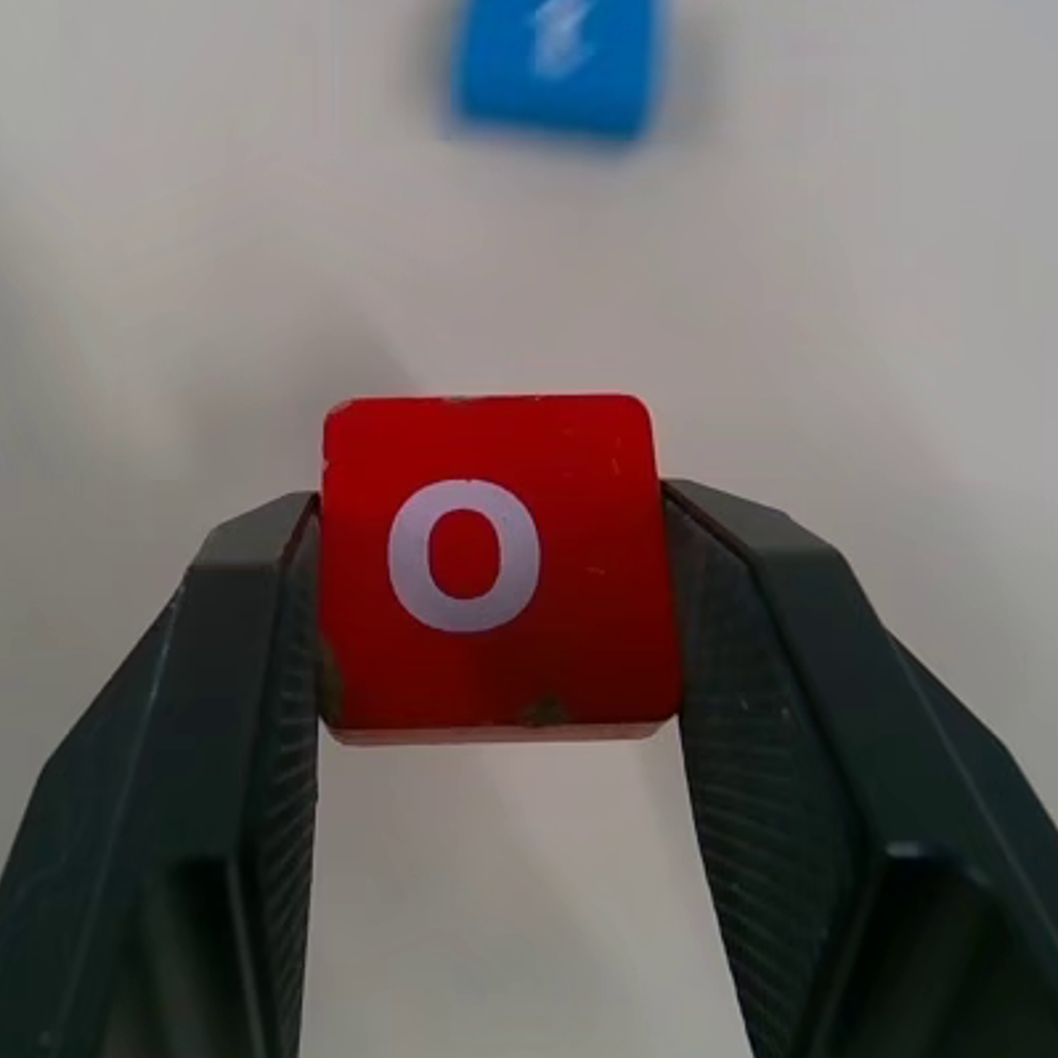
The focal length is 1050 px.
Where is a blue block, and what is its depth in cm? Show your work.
Pixel: (560, 41)
Opposite edges: (464, 34), (658, 59)
Size in the image = √((658 - 464)² + (59 - 34)²) = 196 px
Real size ≈ 3.1 cm
Distance = focal length · real size / size in the image = 1050 · 3.1 / 196 = 16.6 cm
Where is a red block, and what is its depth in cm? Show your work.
Pixel: (494, 550)
Opposite edges: (494, 399), (503, 735)
Size in the image = √((503 - 494)² + (735 - 399)²) = 336 px
Real size ≈ 3.1 cm
Distance = focal length · real size / size in the image = 1050 · 3.1 / 336 = 9.7 cm
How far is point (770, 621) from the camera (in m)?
0.070
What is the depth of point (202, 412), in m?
0.151
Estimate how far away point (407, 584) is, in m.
0.094
